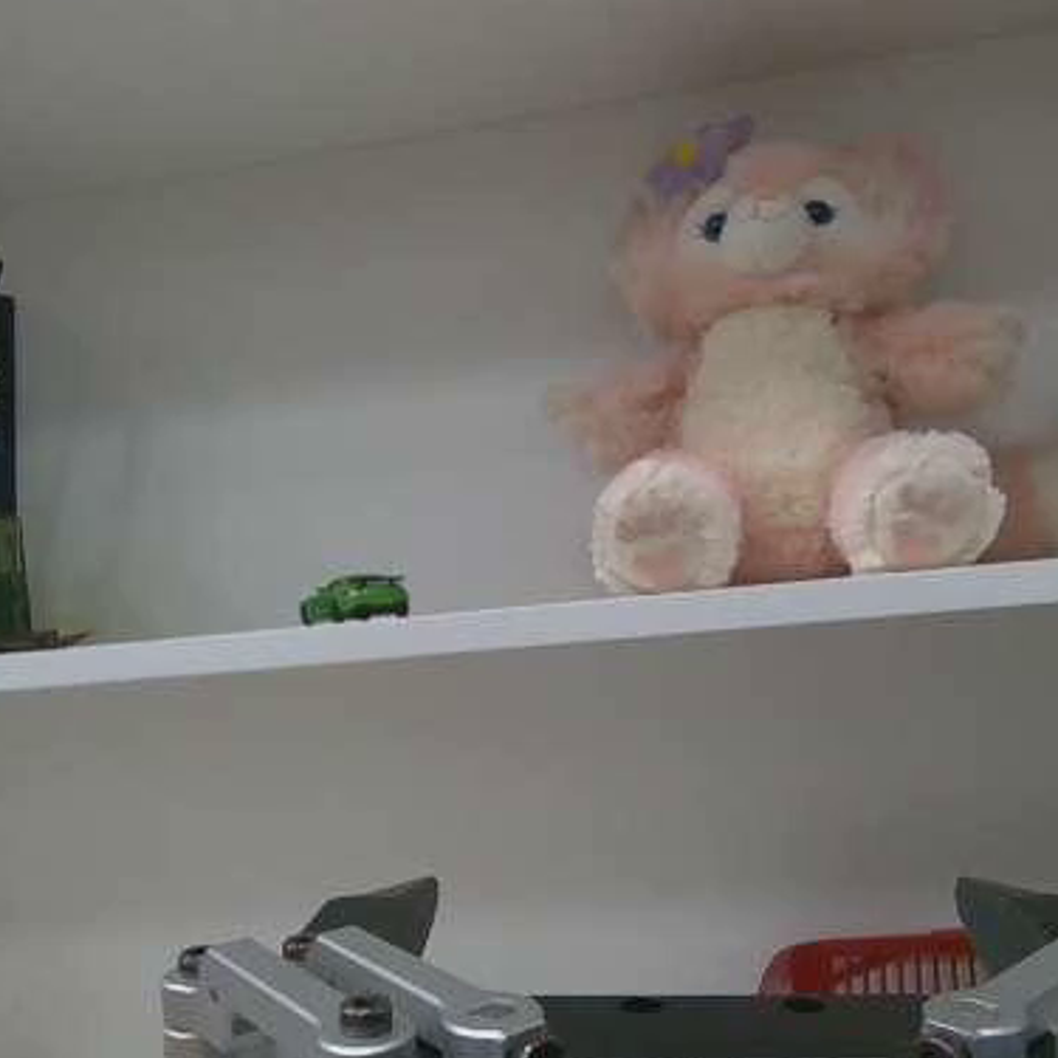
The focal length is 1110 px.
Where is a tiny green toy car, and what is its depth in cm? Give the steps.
Position in the image: (351, 596)
Endpoints: (304, 602), (408, 592)
Size in pixels = √((408 - 304)² + (602 - 592)²) = 104 px
Actual size ≈ 5.6 cm
Distance = focal length × actual size / size in pixels = 1110 × 5.6 / 104 = 59.8 cm
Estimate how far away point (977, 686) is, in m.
0.694
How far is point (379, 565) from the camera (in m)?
0.762
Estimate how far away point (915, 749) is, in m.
0.702
